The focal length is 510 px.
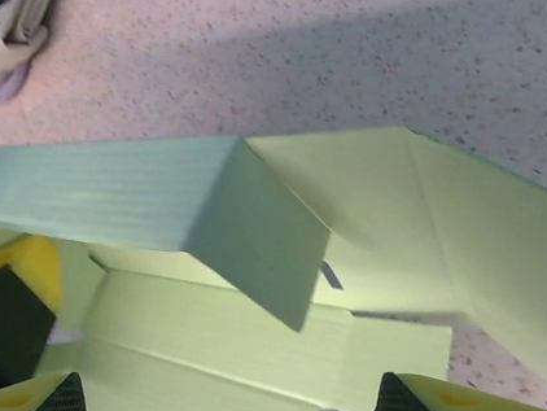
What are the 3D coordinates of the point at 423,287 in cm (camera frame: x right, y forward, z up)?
(4.8, 16.9, -2.7)

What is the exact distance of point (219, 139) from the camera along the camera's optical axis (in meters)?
0.14

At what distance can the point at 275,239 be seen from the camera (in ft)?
0.46

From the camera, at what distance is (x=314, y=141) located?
12.7cm

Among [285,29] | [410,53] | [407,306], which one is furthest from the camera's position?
[285,29]

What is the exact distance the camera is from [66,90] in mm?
441

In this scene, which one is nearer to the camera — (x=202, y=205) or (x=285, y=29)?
(x=202, y=205)

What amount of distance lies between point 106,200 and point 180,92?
9.71 inches

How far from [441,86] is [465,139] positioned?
3.4cm

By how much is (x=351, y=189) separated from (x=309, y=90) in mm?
195

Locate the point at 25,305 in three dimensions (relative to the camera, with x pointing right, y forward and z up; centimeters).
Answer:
(-10.8, 21.1, -4.4)

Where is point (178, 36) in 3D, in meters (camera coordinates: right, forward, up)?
(-0.074, 0.387, 0.130)

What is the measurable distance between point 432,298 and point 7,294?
16.8 centimetres

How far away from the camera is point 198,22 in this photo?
38.0 centimetres

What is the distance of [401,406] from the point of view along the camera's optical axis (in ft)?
0.28

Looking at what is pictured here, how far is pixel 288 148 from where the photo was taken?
13.1 cm

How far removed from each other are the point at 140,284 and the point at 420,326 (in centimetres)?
14.2

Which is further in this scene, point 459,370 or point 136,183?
point 459,370

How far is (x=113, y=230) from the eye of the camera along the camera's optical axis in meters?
0.13

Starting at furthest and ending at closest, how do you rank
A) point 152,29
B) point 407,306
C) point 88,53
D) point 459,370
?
point 88,53 → point 152,29 → point 459,370 → point 407,306

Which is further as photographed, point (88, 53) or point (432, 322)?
point (88, 53)

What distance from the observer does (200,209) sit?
0.12 m

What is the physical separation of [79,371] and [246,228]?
0.557 ft
